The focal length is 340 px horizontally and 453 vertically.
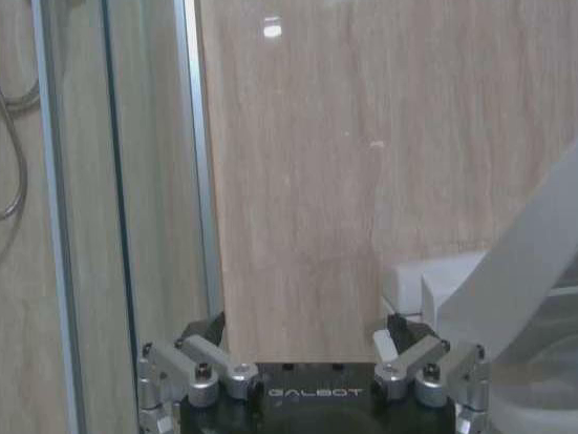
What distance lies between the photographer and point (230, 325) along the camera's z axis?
799 mm

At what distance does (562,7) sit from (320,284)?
76.0cm

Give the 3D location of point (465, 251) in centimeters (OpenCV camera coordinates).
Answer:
(41.4, 6.2, 79.1)

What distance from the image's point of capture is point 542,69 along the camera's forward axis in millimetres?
789

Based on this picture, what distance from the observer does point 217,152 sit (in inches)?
33.06

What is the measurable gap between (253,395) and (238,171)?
28.19 inches

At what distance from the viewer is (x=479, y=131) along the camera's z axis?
78.9 centimetres

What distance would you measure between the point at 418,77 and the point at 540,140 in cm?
31.5

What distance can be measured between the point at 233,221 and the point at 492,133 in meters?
0.63

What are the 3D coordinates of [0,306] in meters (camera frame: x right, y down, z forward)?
(-0.683, 0.158, 0.811)

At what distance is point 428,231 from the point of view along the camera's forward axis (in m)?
0.79

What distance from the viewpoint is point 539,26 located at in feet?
2.59

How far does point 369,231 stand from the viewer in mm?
795

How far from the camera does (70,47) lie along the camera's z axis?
79.2 centimetres

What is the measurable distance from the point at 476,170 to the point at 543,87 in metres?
0.22

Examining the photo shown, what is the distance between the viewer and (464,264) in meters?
0.59

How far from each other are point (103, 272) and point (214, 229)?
0.27 meters

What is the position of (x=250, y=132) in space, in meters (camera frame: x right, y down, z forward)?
(-0.095, -0.153, 0.834)
